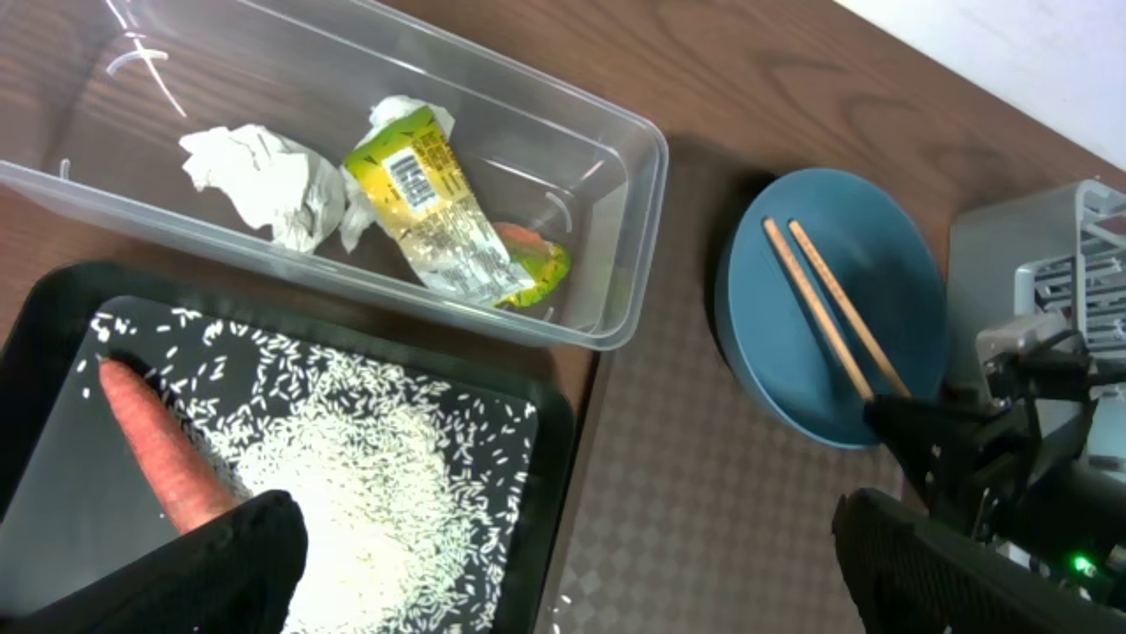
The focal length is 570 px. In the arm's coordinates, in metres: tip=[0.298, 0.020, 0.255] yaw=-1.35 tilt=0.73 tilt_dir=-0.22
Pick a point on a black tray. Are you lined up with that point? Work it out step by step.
Black tray: pixel (76, 289)
Spot straight below the gripper: (406, 453)
Error right in the picture ≈ -0.171 m
Error up in the picture ≈ 0.082 m
Picture right, in the arm's axes = (cos(yaw), sin(yaw)) = (cos(-1.35), sin(-1.35)) = (0.219, -0.976)
Picture up, in the arm's axes = (-sin(yaw), cos(yaw)) = (0.976, 0.219)
Move = error right × picture right + error up × picture up = -0.171 × (0.219, -0.976) + 0.082 × (0.976, 0.219) = (0.043, 0.185) m
Goal = tip + move = (0.298, 0.020) + (0.043, 0.185) = (0.341, 0.205) m
Length of the move = √(0.043² + 0.185²) = 0.190 m
Lined up (within 0.02 m)? 0.190 ≥ 0.02, so no
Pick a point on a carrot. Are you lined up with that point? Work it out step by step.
Carrot: pixel (194, 495)
Spot straight below the gripper: (406, 453)
Error right in the picture ≈ -0.104 m
Error up in the picture ≈ -0.020 m
Picture right, in the arm's axes = (cos(yaw), sin(yaw)) = (cos(-1.35), sin(-1.35)) = (0.219, -0.976)
Picture up, in the arm's axes = (-sin(yaw), cos(yaw)) = (0.976, 0.219)
Move = error right × picture right + error up × picture up = -0.104 × (0.219, -0.976) + (-0.020) × (0.976, 0.219) = (-0.042, 0.097) m
Goal = tip + move = (0.298, 0.020) + (-0.042, 0.097) = (0.256, 0.117) m
Length of the move = √((-0.042)² + 0.097²) = 0.106 m
Lined up (within 0.02 m)? 0.106 ≥ 0.02, so no
